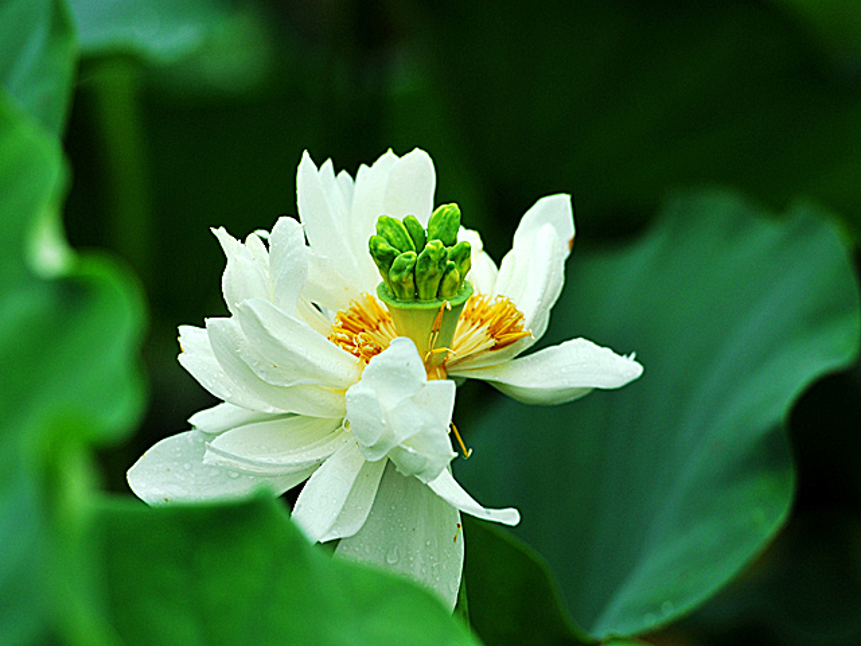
distance the flower center near column 463, row 345 and the white lotus flower near column 366, row 368
Report lengths in meters. Round it. Digits only. 0.06
teleop here, will the white lotus flower near column 366, row 368 fit between the pads at 0.2 m open? (Y/N) Y.
what is distance of the white lotus flower near column 366, row 368 to the camera
Report lengths in meters. Round it. Digits only. 0.40
